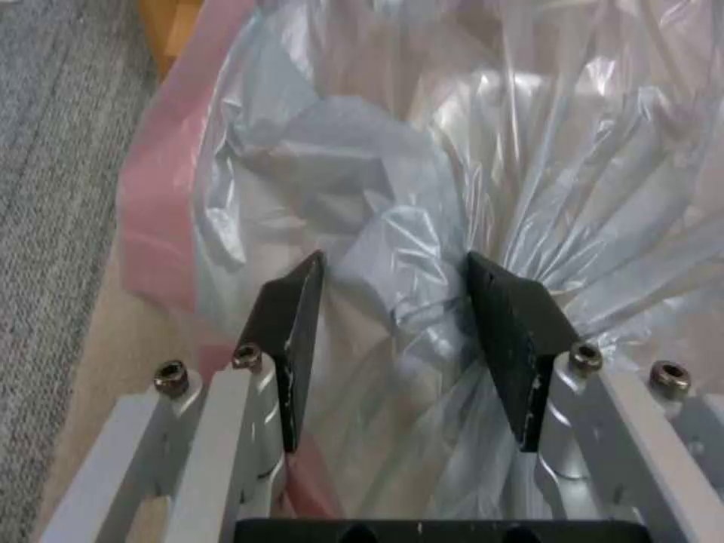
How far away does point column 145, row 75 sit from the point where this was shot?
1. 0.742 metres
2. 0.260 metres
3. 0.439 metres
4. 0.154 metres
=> 3
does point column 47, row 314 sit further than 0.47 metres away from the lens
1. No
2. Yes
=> 1
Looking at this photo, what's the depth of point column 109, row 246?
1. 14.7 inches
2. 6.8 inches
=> 1
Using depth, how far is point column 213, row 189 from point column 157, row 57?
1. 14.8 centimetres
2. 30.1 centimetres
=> 2
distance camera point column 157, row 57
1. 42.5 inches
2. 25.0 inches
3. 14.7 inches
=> 3
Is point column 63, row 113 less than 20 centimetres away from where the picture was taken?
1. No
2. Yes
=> 1
